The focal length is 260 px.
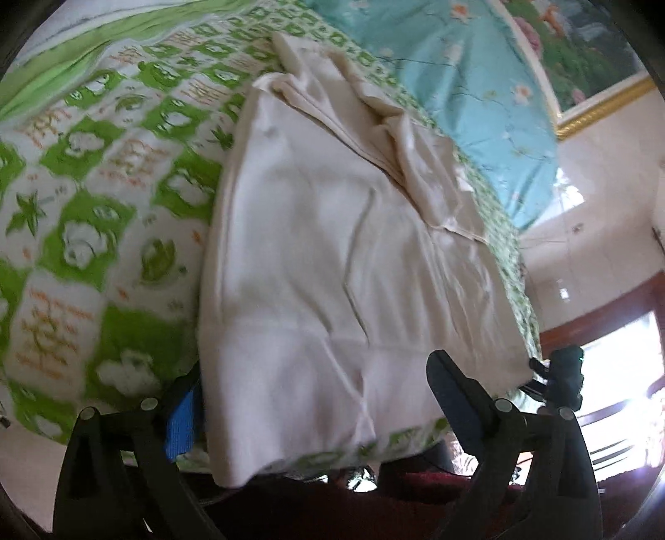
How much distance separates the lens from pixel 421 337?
19.9cm

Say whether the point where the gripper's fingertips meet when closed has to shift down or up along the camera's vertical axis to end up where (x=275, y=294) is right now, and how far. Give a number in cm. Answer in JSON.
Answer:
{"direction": "up", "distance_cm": 2.8}

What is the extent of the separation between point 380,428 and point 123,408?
14.2 centimetres

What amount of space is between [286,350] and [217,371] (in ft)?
0.12

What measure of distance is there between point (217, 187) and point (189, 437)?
4.85 inches

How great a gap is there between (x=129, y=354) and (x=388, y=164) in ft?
0.95

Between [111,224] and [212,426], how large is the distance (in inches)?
3.78

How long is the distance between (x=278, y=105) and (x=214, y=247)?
0.15 m

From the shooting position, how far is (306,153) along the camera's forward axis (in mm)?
175

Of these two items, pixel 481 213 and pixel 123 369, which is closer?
pixel 123 369

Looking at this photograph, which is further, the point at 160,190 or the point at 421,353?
the point at 421,353

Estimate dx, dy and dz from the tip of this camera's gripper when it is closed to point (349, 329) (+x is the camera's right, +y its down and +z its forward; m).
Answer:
(0.013, -0.007, 0.012)

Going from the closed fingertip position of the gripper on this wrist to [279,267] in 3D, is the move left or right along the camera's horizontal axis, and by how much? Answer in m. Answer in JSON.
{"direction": "left", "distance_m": 0.023}

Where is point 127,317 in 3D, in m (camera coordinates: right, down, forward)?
(-0.081, 0.015, 0.080)

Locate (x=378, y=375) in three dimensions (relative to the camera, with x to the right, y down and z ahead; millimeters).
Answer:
(32, 59, 149)

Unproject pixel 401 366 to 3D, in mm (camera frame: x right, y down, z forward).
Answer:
(52, 61, 167)

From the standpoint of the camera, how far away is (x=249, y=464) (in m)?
0.07

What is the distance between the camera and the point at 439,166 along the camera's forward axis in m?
0.35

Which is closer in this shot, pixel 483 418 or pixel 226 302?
pixel 483 418

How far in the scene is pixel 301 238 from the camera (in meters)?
0.14

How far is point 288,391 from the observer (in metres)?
0.10

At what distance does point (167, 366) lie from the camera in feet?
0.28

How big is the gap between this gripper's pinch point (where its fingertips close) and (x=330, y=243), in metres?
0.06

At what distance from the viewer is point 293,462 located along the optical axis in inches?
4.69

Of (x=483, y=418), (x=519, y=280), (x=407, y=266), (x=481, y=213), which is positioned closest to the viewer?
(x=483, y=418)

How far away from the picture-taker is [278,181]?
14.6 cm

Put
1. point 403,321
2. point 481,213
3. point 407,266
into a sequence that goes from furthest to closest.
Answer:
point 481,213, point 407,266, point 403,321
